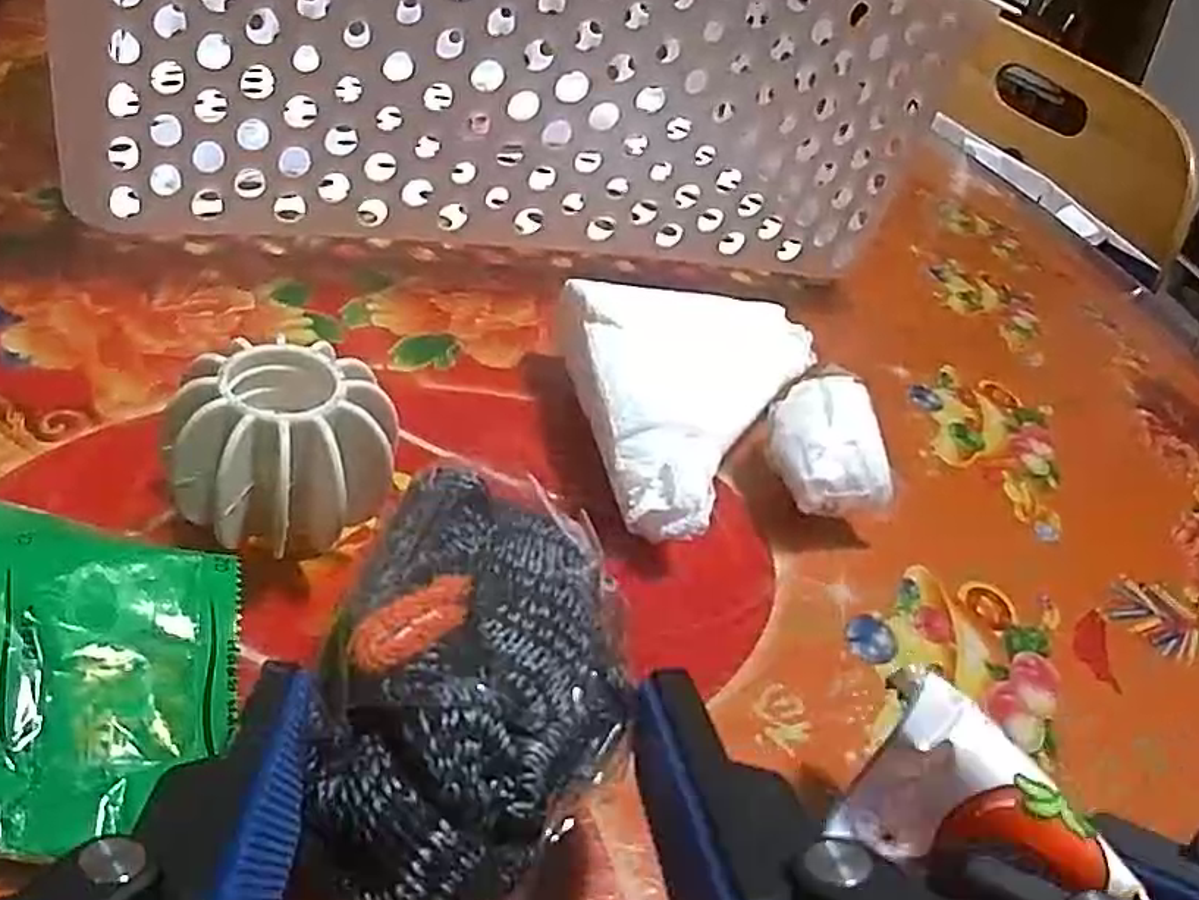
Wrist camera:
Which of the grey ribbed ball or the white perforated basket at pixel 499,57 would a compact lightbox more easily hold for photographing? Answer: The grey ribbed ball
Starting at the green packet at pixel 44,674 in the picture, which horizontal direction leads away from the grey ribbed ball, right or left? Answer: Left
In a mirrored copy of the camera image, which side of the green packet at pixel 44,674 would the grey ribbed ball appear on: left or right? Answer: Left
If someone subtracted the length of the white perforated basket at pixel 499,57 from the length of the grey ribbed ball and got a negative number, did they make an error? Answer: No
